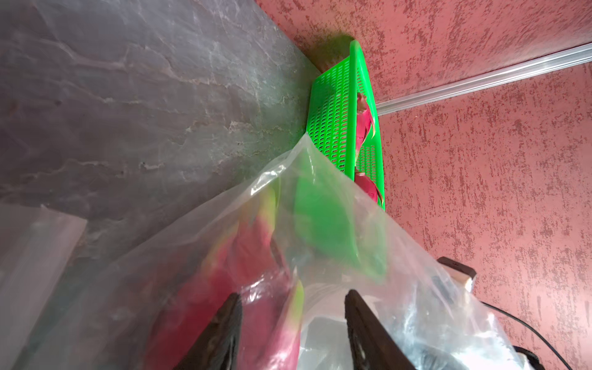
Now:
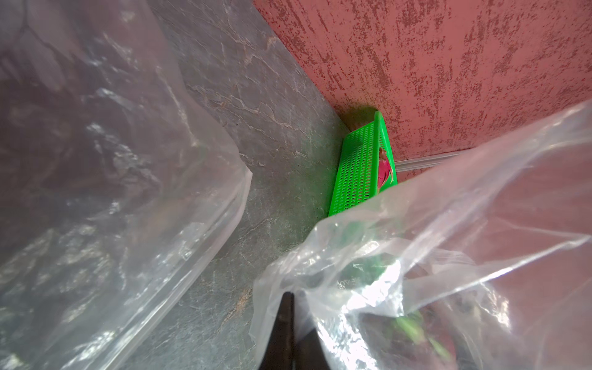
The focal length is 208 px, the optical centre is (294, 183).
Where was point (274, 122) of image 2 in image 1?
[174, 80]
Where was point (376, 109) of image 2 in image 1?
[351, 38]
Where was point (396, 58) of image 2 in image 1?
out of view
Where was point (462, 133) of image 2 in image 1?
[457, 61]
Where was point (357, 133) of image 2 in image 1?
[328, 75]
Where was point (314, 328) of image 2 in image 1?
moved
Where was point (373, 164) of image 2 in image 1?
[349, 124]
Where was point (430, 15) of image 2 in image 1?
out of view
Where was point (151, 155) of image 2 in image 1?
out of view
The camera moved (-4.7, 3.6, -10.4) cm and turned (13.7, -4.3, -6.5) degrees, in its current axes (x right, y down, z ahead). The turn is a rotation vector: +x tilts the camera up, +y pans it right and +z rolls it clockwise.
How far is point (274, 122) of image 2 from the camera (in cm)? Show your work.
Same point in image 1: (174, 80)
Lens distortion: small
Corrected for the turn = (174, 80) rotated by (-13.7, 4.3, 6.5) degrees = (211, 129)
Shift in x = 211 − 274 = -63 px
Pixels from centre = 211 − 294 = -83 px
Depth = (focal length × move right − pixels from centre × move ahead) ÷ shift = (208 × (-4.7) − (-83) × (-10.4)) ÷ (-63) = (-977.6 − 863.2) ÷ (-63) = -1840.8 ÷ (-63) = 29.2 cm
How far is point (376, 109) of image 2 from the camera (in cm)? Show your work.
Same point in image 1: (351, 38)
Lens distortion: small, but non-square pixels can throw off triangulation
Estimated depth ≈ 51.8 cm
